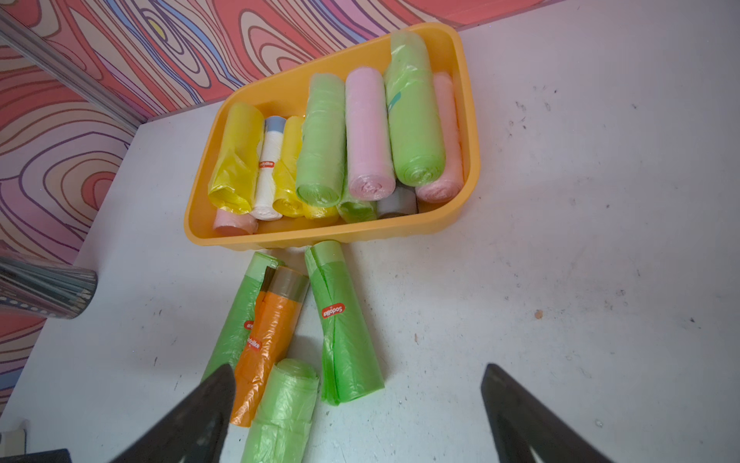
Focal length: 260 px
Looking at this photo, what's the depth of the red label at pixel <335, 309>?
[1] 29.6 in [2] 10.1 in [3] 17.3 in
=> [2]
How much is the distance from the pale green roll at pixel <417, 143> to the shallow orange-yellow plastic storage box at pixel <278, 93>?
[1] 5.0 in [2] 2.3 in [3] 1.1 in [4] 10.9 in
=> [4]
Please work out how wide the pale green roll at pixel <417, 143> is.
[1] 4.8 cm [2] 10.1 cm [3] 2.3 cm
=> [1]
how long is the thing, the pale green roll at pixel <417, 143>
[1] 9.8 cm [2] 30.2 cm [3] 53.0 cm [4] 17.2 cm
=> [4]
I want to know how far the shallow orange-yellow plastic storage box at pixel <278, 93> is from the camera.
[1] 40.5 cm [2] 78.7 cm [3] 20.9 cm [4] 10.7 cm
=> [1]
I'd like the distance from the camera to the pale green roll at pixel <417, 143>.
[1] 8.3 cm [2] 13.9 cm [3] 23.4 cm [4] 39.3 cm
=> [3]
